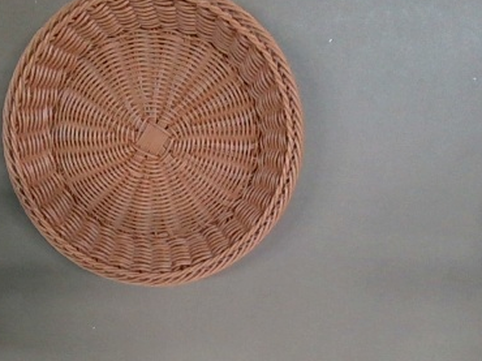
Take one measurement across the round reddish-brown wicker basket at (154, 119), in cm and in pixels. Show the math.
Actual size ~ 29.1 cm
Edges: (4, 132), (302, 132)
Apparent size = 302 - 4 = 298 px
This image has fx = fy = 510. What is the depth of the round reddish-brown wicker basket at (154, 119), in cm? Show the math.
Distance from the camera = focal length * actual size / apparent size = 510 * 29.1 / 298 = 49.8 cm
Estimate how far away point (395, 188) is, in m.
0.543
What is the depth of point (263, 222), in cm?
50.2
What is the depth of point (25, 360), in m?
0.631
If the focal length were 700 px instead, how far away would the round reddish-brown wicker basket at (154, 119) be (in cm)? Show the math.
Distance from the camera = focal length * actual size / apparent size = 700 * 29.1 / 298 = 68.4 cm
